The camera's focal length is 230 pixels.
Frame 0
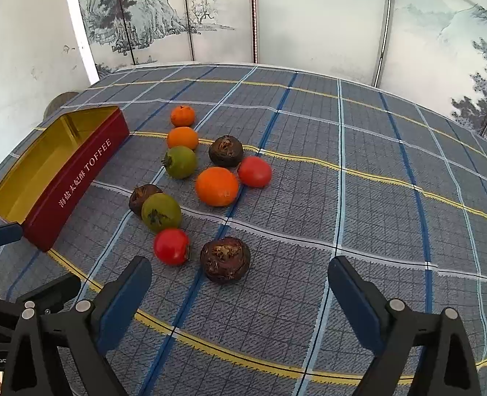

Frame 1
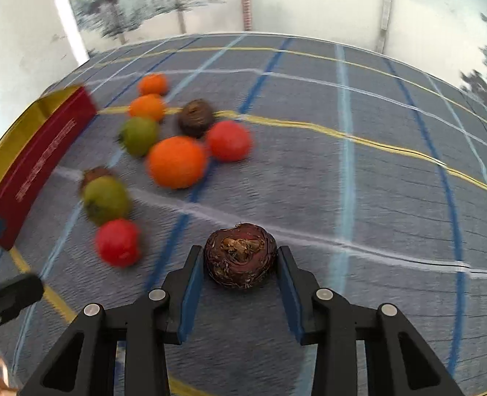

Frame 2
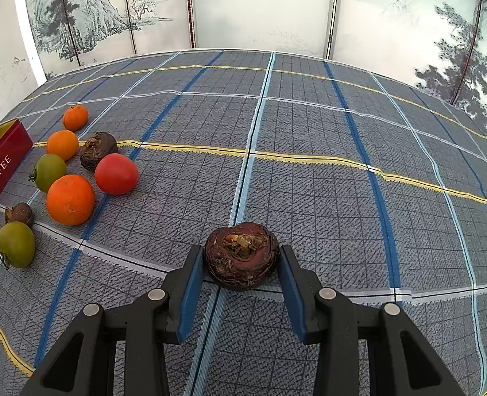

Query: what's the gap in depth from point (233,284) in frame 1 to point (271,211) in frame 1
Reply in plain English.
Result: That's about 1.8 inches.
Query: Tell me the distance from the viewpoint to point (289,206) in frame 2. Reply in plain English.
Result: Close to 5.9 inches.
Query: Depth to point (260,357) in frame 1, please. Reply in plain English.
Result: It's about 3.8 inches away.
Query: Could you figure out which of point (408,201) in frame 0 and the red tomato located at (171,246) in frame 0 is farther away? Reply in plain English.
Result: Point (408,201) in frame 0 is more distant.
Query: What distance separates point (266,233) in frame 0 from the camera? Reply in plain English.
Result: Maybe 7.8 inches.
